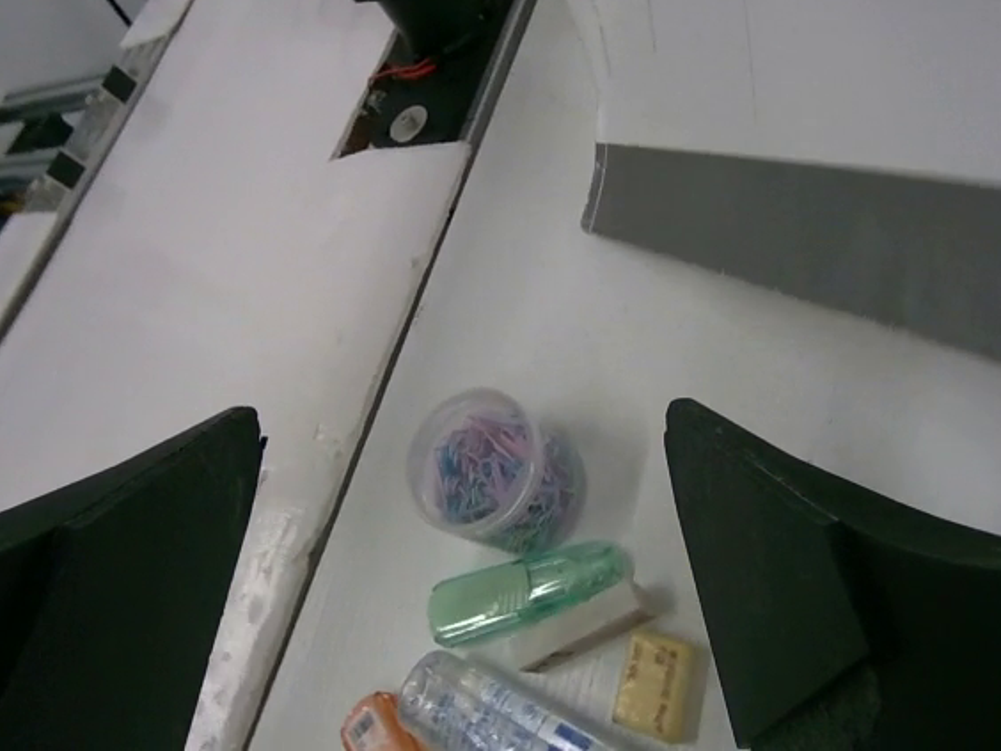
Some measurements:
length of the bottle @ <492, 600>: 8.8 cm
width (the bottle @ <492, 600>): 2.4 cm
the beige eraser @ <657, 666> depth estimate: 24.5 cm
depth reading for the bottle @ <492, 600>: 28.7 cm
